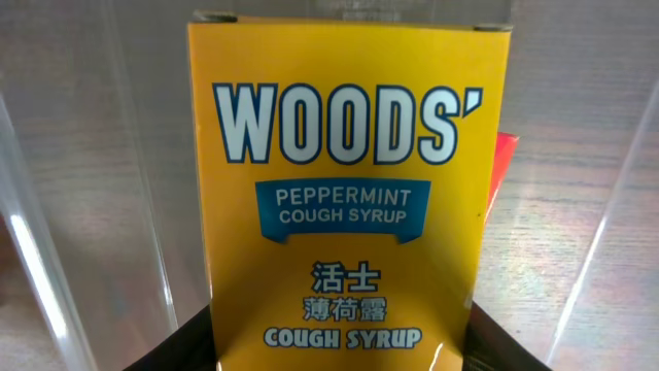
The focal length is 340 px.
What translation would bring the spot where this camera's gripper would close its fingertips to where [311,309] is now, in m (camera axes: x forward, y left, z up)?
(-0.025, 0.003, 0.009)

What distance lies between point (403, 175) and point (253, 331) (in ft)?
0.148

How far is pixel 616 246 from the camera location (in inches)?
6.66

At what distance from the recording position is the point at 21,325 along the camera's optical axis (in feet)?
0.659

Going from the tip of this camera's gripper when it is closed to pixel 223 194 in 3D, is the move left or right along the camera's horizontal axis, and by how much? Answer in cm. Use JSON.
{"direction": "left", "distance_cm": 1.9}

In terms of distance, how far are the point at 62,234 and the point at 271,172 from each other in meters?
0.174

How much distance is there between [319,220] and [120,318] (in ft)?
0.634

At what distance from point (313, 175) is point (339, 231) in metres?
0.012

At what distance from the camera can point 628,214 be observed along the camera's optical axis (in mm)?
162

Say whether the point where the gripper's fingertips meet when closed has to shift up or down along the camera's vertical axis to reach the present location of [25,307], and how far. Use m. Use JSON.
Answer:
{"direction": "down", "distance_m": 0.038}

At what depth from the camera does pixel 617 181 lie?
0.156m

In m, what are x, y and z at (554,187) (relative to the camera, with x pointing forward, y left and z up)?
(0.158, -0.109, -0.001)

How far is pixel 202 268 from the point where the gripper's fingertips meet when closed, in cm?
11.0

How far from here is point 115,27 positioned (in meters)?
0.137

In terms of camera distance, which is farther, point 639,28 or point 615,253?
point 615,253

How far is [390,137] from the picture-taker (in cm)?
6.2

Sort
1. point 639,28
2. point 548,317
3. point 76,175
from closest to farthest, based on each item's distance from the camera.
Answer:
point 639,28, point 76,175, point 548,317

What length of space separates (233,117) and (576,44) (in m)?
0.147

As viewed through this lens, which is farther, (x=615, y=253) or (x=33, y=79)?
(x=615, y=253)

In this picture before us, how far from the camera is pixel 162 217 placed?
170mm

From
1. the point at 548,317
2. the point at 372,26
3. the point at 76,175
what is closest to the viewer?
the point at 372,26

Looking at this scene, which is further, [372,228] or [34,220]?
[34,220]

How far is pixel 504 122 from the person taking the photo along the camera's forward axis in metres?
0.147

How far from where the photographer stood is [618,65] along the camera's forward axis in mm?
137

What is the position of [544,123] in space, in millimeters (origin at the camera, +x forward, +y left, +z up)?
(147, -96, 27)

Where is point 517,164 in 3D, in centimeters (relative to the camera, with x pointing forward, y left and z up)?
(15.4, -8.8, 0.9)

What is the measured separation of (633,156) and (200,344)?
192 millimetres
